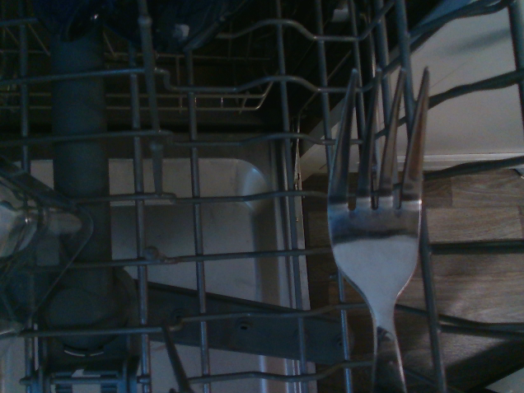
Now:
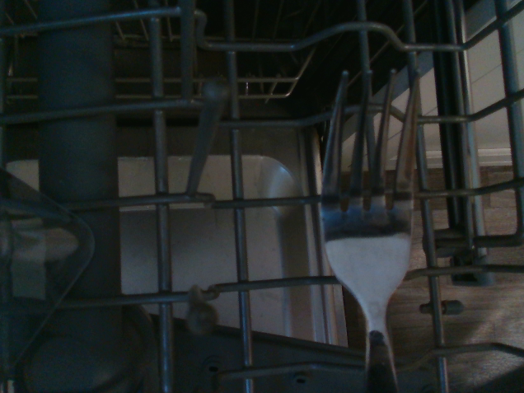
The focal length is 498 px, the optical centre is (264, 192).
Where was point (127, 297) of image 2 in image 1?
[115, 261]
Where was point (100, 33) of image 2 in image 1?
[95, 81]
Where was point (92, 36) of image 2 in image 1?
[90, 83]
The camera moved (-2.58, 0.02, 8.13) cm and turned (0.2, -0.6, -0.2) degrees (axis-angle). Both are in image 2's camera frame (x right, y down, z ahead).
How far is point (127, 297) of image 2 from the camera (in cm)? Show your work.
Match in image 1: (115, 261)
Lens distortion: small
Without the rotation = (115, 261) rotated by (-0.2, 0.6, 0.2) degrees = (120, 262)
Parallax in y = 262 - 297 = -35 px
Pixels from centre = 262 - 192 = 70 px
Depth = (focal length * move down - pixels from centre * move ahead) / parallax = (498 * 0.02 - 70 * 8.13) / (-35) = (9.96 - 569.1) / (-35) = -559.14 / (-35) = 16.0 cm
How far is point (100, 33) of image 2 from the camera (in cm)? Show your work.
Match in image 1: (95, 81)
Lens distortion: small
Without the rotation = (95, 81) rotated by (-0.2, 0.6, 0.2) degrees = (101, 83)
Parallax in y = 83 - 33 = 50 px
Pixels from centre = 83 - 192 = -109 px
Depth = (focal length * move down - pixels from centre * move ahead) / parallax = (498 * 0.02 - (-109) * 8.13) / 50 = (9.96 - (-886.17)) / 50 = 896.13 / 50 = 17.9 cm
